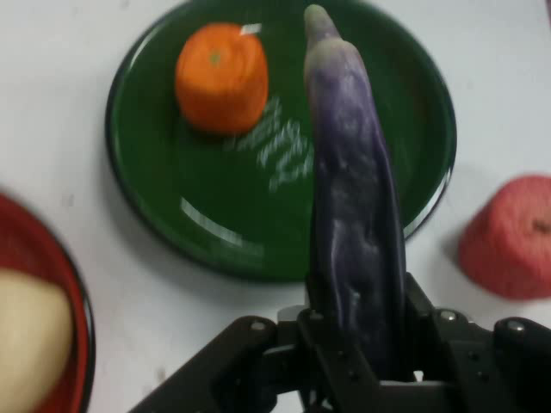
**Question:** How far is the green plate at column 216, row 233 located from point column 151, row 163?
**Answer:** Roughly 65 millimetres in a straight line.

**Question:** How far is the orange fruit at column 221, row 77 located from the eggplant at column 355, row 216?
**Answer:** Roughly 191 millimetres in a straight line.

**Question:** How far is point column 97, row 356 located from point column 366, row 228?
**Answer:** Roughly 220 millimetres in a straight line.

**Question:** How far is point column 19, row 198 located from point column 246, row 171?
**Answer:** Roughly 152 millimetres in a straight line.

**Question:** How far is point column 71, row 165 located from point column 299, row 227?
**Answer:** Roughly 162 millimetres in a straight line.

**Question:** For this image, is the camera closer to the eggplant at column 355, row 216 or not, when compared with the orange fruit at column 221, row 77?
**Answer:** Yes

